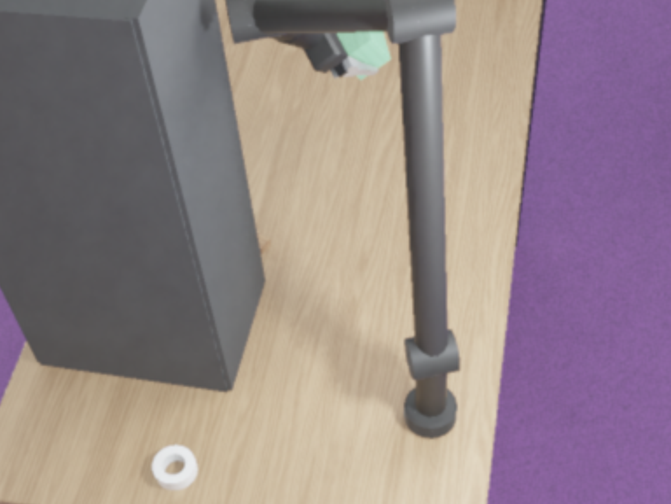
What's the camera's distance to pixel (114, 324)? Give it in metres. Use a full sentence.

The distance from the camera to pixel (114, 324) is 1.40 m.

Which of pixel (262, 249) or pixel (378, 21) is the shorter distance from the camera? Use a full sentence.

In the comparison between pixel (262, 249) and pixel (378, 21), the closer to the camera is pixel (378, 21).

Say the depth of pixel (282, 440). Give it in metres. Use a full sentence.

The estimated depth of pixel (282, 440) from the camera is 1.43 m.

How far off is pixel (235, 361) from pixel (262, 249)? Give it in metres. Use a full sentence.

Taking depth into account, pixel (262, 249) and pixel (235, 361) are 0.22 m apart.

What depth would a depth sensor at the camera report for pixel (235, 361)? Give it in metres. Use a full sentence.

From the viewpoint of this photo, pixel (235, 361) is 1.48 m away.

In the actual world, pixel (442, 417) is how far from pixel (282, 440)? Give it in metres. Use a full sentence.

Pixel (282, 440) lies at a distance from pixel (442, 417) of about 0.22 m.

